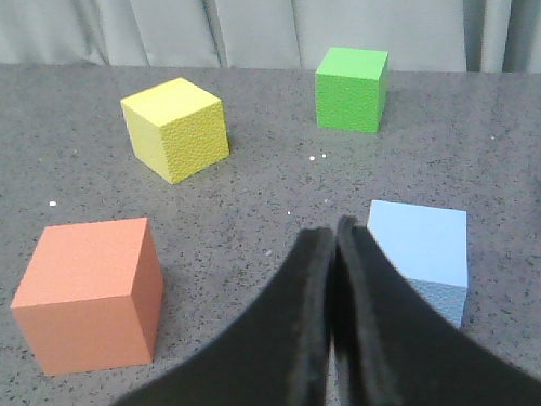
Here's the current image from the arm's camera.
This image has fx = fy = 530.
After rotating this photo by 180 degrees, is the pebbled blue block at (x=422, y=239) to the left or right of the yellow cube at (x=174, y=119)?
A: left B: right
A
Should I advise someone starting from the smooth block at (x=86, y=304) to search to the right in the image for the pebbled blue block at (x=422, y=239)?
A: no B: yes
B
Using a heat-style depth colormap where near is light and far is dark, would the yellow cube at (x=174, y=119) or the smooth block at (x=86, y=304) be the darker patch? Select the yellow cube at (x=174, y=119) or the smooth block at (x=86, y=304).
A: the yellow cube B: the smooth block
A
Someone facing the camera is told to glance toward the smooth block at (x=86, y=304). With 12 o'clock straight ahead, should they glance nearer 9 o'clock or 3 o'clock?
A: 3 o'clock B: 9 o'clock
A
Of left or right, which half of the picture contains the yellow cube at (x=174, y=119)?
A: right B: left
B
